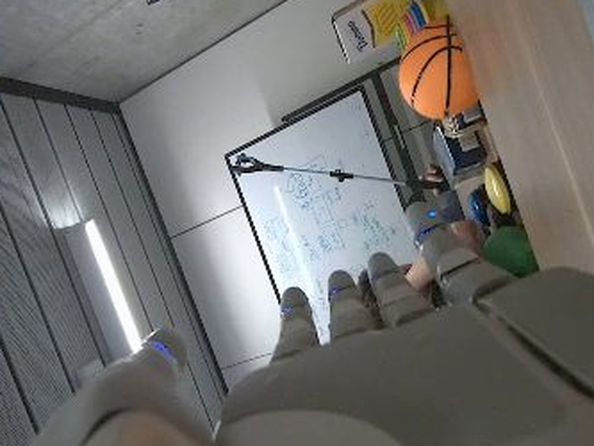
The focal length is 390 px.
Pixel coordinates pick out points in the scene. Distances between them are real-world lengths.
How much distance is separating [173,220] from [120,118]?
2.305ft

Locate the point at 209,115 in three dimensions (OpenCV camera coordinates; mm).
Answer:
(-552, -615, 2433)

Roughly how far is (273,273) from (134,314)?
0.782 m

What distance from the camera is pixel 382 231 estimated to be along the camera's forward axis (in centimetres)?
205.1

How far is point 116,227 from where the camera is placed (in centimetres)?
215.1

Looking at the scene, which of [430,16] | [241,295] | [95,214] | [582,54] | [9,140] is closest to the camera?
[582,54]

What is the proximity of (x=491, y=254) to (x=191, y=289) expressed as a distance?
2224 millimetres

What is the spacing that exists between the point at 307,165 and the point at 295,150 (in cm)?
9.6

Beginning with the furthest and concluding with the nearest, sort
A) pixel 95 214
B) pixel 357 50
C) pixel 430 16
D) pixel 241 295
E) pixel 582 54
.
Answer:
pixel 241 295 → pixel 95 214 → pixel 357 50 → pixel 430 16 → pixel 582 54

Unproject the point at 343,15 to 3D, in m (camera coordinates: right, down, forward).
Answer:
(0.089, -0.383, 0.815)

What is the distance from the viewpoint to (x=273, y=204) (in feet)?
7.080

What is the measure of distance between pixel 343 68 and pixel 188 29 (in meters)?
0.862

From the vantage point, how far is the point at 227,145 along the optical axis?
243.7 centimetres

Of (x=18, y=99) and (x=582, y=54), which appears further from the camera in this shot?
(x=18, y=99)

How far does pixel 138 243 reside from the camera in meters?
2.284

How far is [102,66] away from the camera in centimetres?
203.2

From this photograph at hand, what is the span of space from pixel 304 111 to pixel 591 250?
1801 millimetres

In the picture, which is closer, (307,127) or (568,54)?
(568,54)

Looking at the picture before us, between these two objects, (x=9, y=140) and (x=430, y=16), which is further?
(x=9, y=140)

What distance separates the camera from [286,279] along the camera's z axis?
2186mm

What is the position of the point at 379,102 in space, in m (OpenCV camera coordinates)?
(0.416, -0.574, 2.113)

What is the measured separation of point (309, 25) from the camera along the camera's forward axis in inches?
88.35

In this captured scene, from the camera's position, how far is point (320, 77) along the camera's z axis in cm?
227.9
